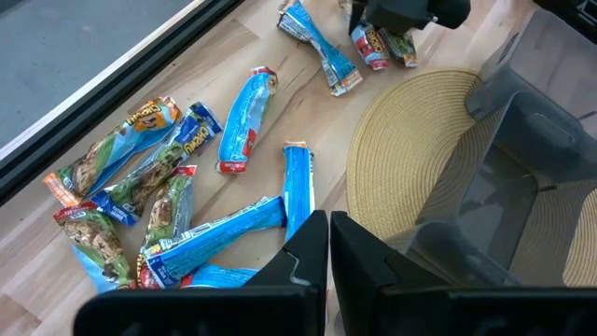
Would pushing the wrapper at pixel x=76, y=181 toward the gripper mean moving it rightward in the camera's view? Answer: yes
Would tapping the wrapper from the right move it closer to the middle of the image? Answer: no
